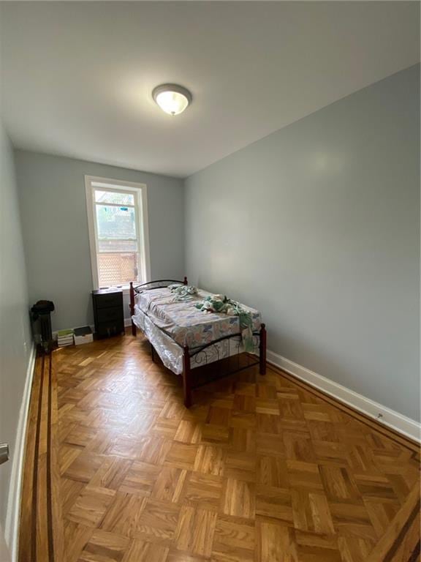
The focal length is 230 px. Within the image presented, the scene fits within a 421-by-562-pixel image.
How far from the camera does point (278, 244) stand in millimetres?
2652

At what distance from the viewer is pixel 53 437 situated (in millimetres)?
1746

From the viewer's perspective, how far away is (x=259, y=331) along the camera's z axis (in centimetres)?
256

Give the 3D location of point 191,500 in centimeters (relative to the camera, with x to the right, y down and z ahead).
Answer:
(-11, 126, 132)

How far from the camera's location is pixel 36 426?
6.13ft

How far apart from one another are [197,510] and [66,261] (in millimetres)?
3444

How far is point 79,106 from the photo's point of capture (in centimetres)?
209

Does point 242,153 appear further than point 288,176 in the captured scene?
Yes

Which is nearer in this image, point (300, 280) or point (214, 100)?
point (214, 100)

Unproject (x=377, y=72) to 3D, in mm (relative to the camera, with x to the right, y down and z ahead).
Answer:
(1222, -1521, 1688)

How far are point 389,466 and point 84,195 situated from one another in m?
4.49

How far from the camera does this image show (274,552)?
3.61ft

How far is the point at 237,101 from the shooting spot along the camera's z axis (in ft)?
6.65

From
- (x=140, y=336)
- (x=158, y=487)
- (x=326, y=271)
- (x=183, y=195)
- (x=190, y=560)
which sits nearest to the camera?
(x=190, y=560)

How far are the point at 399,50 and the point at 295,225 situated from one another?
4.45ft

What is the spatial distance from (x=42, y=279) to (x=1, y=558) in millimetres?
3451

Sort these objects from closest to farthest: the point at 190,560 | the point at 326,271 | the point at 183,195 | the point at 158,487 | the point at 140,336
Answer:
the point at 190,560, the point at 158,487, the point at 326,271, the point at 140,336, the point at 183,195

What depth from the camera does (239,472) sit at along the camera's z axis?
1.49 meters

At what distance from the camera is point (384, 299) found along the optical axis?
1846mm

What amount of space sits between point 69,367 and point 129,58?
9.83 feet

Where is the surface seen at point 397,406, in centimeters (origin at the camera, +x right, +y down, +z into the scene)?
(148, 99, 183)

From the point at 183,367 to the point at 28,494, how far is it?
1196mm

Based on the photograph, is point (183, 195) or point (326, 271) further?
point (183, 195)
